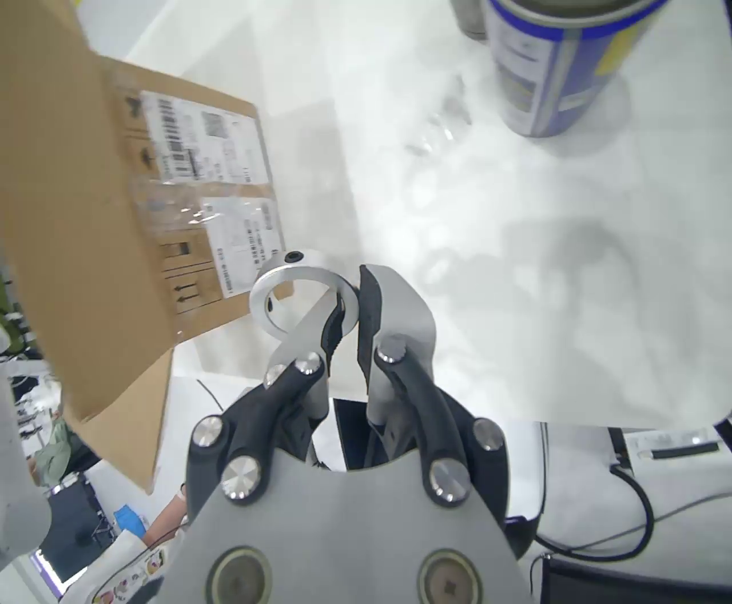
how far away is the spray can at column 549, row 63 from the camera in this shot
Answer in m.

It's roughly 0.091m from the lens.

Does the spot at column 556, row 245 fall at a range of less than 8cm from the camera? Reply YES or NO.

NO

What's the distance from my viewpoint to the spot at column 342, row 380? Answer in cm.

Looks like 36.0cm.

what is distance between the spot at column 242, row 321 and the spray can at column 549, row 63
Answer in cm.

Around 44.6cm, point to point.

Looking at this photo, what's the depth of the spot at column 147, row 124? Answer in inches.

Maybe 8.3in.

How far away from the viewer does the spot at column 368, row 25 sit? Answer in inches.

The spot at column 368, row 25 sits about 9.2in away.

